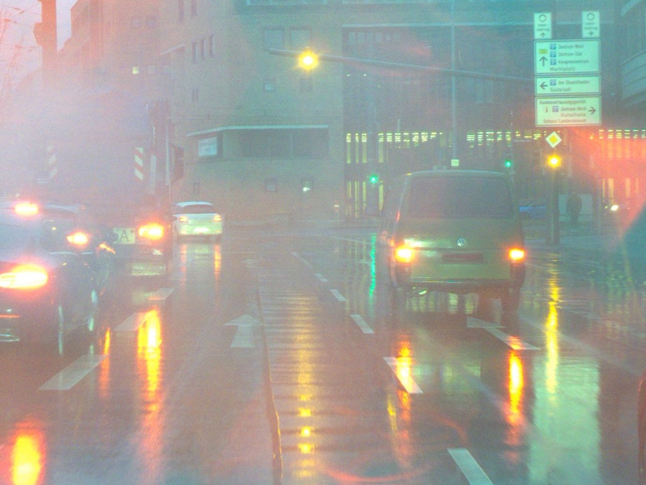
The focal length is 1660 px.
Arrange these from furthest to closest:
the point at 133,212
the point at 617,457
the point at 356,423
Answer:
the point at 617,457 > the point at 133,212 > the point at 356,423

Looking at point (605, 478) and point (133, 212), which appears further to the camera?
point (605, 478)

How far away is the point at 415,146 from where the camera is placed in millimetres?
56665

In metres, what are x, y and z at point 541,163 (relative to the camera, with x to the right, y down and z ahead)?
(7.38, -2.65, 56.21)

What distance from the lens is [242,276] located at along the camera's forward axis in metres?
29.6

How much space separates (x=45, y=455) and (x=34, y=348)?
36.2 inches

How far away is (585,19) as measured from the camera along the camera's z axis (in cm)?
5570

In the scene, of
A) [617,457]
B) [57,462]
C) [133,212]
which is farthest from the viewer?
[617,457]

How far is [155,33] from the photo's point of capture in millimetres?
29351

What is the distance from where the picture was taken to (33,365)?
1413 centimetres

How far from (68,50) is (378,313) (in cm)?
999

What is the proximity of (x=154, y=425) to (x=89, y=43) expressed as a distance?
6.81m

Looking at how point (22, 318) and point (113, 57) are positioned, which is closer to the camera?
point (22, 318)

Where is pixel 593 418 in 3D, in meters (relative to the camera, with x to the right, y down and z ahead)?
(9.12, 5.89, 56.08)

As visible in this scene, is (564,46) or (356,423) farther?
(564,46)

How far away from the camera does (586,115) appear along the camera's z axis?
5587 centimetres

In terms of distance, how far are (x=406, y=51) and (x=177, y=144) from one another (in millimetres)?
27768

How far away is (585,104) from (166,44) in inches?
1137

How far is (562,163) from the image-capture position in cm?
5619

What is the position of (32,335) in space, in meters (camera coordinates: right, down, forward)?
(-2.46, 0.79, 14.10)

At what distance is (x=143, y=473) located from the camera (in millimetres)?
29367

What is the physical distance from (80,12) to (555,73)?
29.5 m

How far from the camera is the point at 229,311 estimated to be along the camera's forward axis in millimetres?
29414
